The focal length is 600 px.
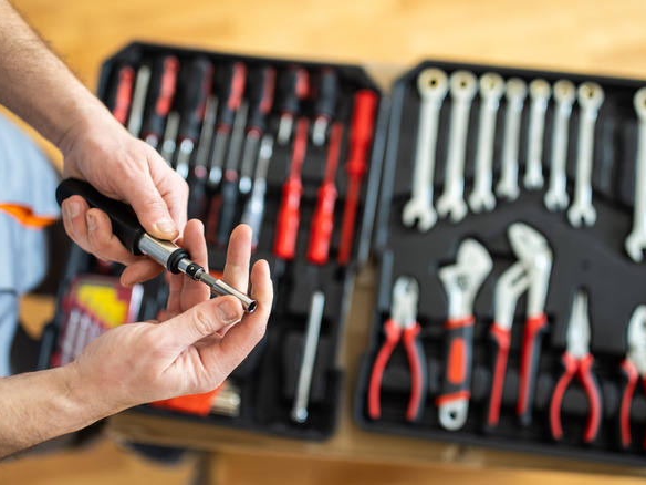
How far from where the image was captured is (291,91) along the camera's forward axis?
3.28ft

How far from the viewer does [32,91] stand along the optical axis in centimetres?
66

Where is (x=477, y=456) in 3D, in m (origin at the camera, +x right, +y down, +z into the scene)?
(0.23, 0.32, 0.90)

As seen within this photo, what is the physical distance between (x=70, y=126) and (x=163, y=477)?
0.96 metres

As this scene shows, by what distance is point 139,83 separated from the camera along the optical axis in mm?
1019

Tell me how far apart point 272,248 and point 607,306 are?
1.69ft

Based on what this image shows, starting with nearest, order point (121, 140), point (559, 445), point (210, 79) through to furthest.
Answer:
1. point (121, 140)
2. point (559, 445)
3. point (210, 79)

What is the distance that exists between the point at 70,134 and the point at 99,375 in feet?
0.99

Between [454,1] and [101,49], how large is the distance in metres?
0.93

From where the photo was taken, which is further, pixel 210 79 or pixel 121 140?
pixel 210 79

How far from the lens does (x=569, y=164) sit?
98cm

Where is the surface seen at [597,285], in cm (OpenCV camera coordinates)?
(41, 6, 92)

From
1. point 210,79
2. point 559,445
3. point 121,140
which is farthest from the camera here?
point 210,79

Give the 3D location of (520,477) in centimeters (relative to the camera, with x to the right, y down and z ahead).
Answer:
(42, 50, 128)

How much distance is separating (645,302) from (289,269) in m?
0.54

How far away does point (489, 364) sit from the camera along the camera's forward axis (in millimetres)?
913

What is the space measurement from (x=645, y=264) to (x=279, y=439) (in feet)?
2.03

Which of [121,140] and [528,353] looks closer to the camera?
[121,140]

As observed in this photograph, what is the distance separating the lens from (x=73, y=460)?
136 centimetres

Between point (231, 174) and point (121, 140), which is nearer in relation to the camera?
point (121, 140)

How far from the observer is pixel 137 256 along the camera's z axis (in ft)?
2.06

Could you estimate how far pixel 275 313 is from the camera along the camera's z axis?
924mm

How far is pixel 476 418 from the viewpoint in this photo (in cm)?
91
